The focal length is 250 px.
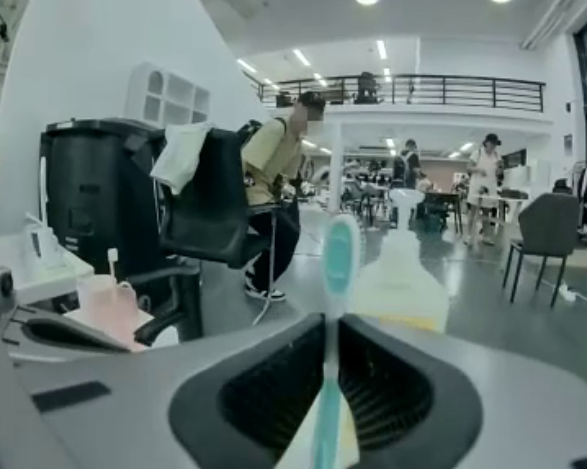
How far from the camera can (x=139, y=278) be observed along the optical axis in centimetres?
29.4

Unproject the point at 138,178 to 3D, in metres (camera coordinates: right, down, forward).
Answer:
(-0.826, -0.266, 1.196)

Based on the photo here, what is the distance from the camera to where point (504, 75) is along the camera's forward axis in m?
3.653

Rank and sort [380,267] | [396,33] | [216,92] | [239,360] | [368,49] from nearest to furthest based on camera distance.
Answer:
[239,360] < [380,267] < [216,92] < [396,33] < [368,49]

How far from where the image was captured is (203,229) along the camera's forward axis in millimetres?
1134

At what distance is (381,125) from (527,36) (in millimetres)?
4314

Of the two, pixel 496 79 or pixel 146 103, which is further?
pixel 496 79

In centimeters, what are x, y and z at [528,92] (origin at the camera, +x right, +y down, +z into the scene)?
(534.1, -310.5, 346.8)

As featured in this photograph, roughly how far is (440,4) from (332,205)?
5282 mm

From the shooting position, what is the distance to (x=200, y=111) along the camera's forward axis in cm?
278.4

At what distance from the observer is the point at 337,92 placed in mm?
5555

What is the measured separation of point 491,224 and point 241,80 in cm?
460.3

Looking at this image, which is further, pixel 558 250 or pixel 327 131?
pixel 327 131

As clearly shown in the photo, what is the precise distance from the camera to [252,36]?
17.559 ft

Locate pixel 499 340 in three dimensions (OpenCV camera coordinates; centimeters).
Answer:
(111.0, 64.7, 106.5)

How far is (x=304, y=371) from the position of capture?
0.325 ft

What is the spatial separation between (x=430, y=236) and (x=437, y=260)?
4.231ft

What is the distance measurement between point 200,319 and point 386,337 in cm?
34.1

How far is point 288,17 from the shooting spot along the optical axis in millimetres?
4715

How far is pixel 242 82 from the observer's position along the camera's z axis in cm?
360.3

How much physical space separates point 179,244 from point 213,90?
108.50 inches

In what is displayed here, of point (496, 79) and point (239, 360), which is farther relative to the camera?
point (496, 79)

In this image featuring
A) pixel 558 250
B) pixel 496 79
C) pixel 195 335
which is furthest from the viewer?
pixel 496 79
